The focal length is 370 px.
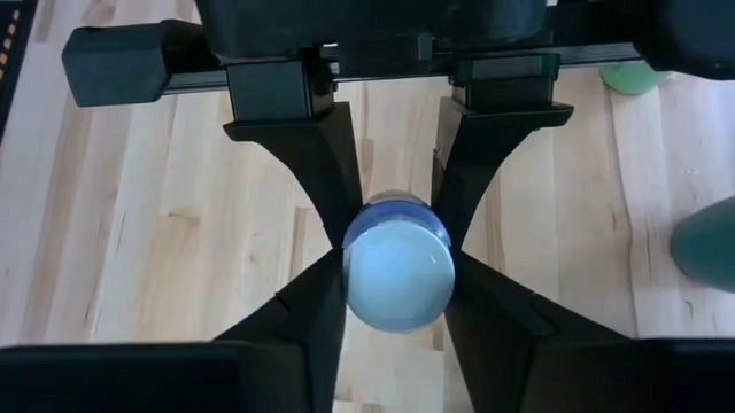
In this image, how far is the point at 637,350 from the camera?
42mm

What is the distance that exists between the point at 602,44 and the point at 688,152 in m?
0.28

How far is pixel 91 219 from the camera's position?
1.157 feet

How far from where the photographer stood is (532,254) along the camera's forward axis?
0.987 ft

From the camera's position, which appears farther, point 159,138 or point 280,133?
point 159,138

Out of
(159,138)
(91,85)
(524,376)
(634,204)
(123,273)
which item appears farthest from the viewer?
(159,138)

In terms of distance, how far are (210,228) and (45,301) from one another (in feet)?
0.55

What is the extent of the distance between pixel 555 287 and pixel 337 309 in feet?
0.87

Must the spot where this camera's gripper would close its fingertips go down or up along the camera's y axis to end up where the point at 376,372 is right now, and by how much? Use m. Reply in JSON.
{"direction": "down", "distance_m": 0.114}

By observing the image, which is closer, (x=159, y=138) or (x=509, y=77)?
(x=509, y=77)

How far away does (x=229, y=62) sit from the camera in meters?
0.10

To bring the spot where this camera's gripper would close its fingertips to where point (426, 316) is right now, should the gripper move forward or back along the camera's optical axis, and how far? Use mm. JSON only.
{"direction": "back", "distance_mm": 18}

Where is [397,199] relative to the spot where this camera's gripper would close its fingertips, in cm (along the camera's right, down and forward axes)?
(-0.1, -2.0, 0.1)

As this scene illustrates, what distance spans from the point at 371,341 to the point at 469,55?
249mm

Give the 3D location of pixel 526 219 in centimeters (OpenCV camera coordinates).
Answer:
(13.2, 1.2, 30.7)

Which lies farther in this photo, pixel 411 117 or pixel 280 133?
pixel 411 117

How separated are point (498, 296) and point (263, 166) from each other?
11.77 inches

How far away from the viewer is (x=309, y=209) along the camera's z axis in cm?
33.0

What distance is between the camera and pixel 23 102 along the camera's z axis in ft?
1.27

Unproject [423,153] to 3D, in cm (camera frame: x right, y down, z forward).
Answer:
(5.0, -4.6, 32.9)

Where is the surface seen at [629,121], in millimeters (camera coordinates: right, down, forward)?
(223, -71, 313)

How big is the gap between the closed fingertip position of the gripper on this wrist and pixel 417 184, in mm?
220

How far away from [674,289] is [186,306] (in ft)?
1.29

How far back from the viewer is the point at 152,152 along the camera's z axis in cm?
36.0

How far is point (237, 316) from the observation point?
31.9 centimetres

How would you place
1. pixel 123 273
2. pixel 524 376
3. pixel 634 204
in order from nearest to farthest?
pixel 524 376, pixel 634 204, pixel 123 273

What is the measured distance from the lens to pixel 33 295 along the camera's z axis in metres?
0.34
